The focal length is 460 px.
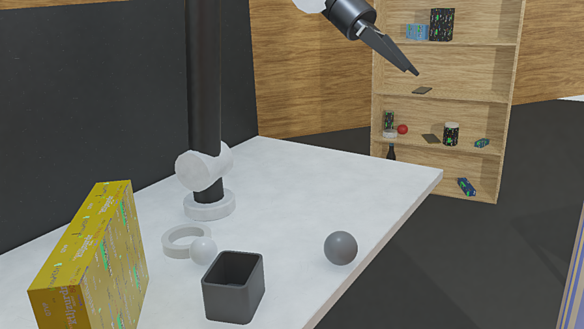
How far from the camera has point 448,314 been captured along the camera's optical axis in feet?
5.646

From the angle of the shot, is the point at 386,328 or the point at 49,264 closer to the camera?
the point at 49,264

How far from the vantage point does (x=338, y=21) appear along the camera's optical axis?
85.9cm

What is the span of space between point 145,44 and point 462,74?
6.317ft

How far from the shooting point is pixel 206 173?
40.34 inches

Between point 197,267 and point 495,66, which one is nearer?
point 197,267

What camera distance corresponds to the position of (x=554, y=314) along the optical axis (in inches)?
66.68

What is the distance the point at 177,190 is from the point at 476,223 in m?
1.674

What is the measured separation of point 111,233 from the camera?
65.9 cm

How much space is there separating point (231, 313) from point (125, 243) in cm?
20.3

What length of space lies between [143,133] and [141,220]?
0.860ft

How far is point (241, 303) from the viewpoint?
0.731 m

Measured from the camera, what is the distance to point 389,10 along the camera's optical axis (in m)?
2.616

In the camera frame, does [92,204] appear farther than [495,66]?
No

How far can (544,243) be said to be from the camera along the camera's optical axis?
2.133 metres

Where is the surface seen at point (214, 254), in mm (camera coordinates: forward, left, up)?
(890, 152, -175)

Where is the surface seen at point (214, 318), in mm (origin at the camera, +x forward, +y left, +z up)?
(756, 129, -254)

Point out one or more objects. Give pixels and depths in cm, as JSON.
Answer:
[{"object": "ball", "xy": [203, 250], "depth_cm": 87.8}, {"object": "bin", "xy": [233, 297], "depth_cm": 72.9}, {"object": "box", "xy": [94, 266], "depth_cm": 57.5}]
